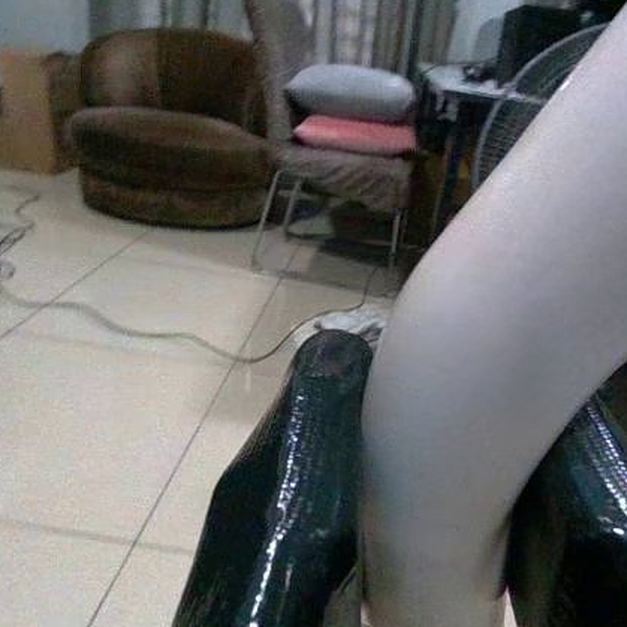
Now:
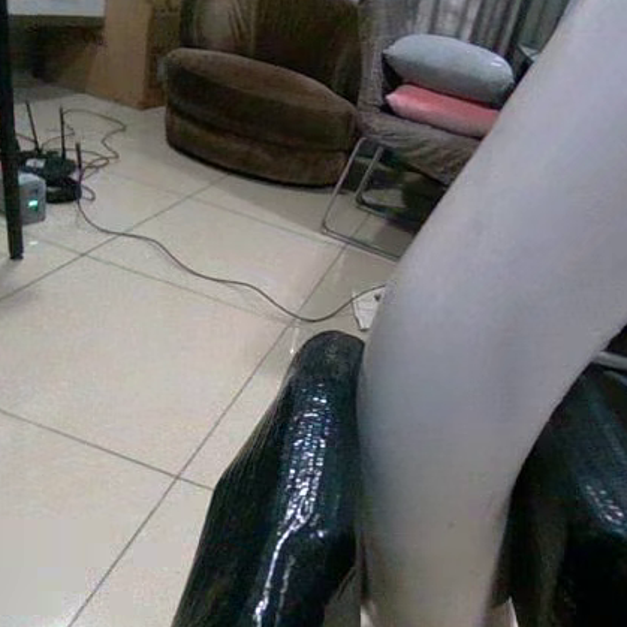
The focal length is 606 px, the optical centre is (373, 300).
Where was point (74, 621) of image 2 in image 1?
out of view
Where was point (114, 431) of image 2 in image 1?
[63, 507]
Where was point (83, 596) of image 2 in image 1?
out of view
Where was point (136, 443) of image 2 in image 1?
[89, 515]
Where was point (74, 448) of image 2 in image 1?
[22, 532]
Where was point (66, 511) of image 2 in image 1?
[21, 599]
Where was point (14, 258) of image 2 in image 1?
out of view
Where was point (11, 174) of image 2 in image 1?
out of view
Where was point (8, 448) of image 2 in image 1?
out of view
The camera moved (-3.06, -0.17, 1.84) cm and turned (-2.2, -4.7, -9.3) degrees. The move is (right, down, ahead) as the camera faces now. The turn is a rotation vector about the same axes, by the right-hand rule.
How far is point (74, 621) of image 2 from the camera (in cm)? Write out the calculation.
In image 1: out of view, so can't triangulate
Estimated depth ≈ 71.3 cm
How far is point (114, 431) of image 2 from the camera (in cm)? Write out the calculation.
In image 1: (63, 507)
Lens distortion: small
Corrected for the turn = (63, 507) rotated by (2.2, 4.7, 9.3) degrees = (100, 428)
Disparity in x = 100 − 114 = -14 px
Pixels from centre = 100 − 373 = -273 px
Depth = (focal length × move right − pixels from centre × move ahead) / disparity = (606 × (-3.06) − (-273) × 1.84) / (-14) = (-1854.36 − (-502.32)) / (-14) = -1352.04 / (-14) = 96.6 cm
